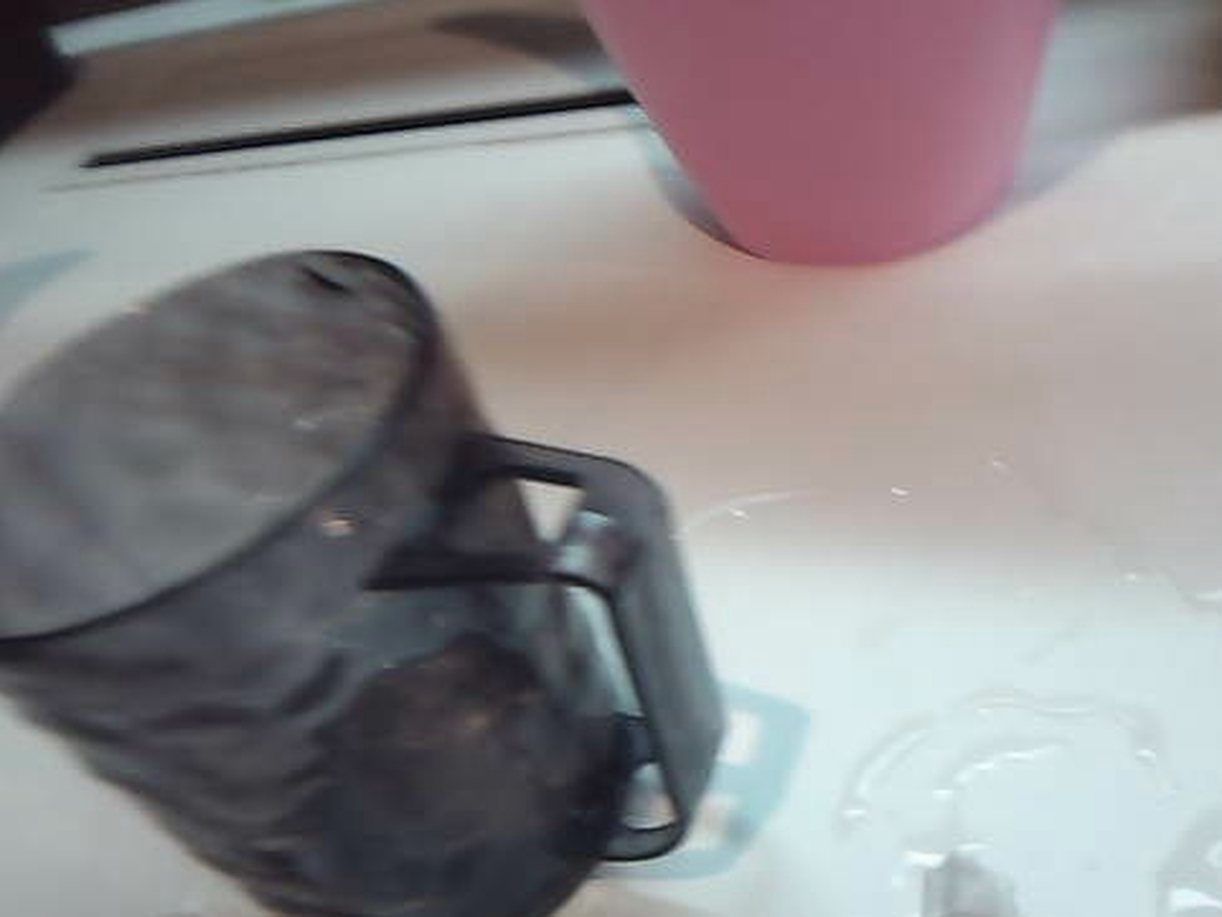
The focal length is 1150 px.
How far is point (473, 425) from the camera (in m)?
0.158
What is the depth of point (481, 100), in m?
0.456
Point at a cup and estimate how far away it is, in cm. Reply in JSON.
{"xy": [323, 735], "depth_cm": 15.2}
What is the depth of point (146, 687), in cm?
13.8
